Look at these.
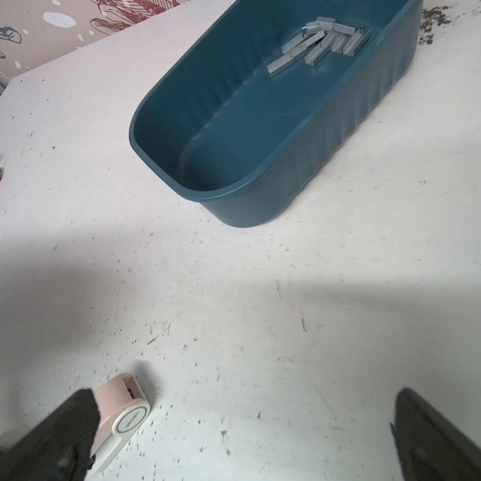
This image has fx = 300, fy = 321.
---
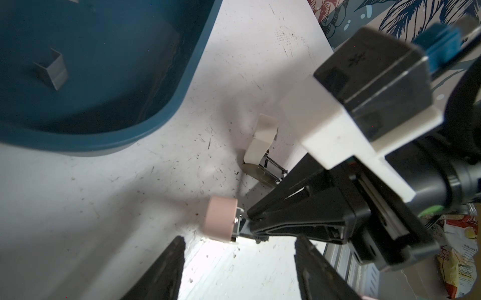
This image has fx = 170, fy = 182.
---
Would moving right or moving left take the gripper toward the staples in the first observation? Right
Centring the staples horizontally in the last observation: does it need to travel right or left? Right
